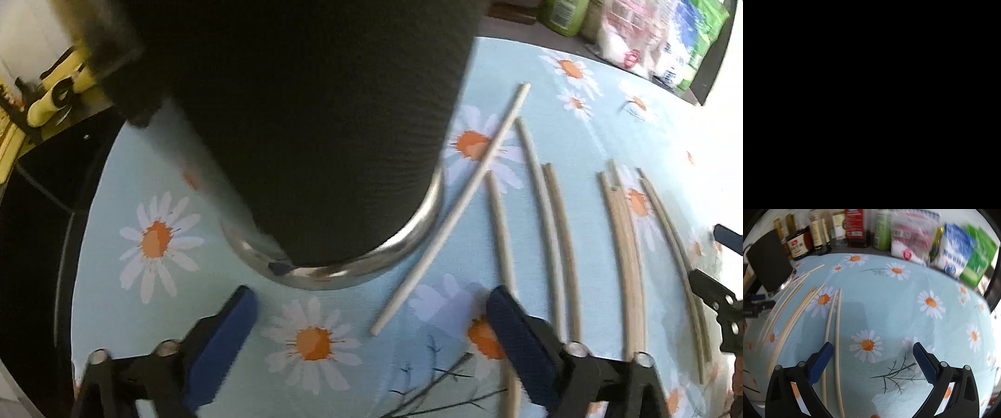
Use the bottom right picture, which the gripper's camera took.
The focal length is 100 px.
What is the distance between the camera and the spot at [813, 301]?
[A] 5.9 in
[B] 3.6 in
A
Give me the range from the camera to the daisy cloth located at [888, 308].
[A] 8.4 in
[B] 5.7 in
B
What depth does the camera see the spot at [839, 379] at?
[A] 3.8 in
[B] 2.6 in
A
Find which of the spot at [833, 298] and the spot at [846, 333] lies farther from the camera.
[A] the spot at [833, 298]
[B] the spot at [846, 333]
A
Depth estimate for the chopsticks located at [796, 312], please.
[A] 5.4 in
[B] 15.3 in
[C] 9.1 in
A
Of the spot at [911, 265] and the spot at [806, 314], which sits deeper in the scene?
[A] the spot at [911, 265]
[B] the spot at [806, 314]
A
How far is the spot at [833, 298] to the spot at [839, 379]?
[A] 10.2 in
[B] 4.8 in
B
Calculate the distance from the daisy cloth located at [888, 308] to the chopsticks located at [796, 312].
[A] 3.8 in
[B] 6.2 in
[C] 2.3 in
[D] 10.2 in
B
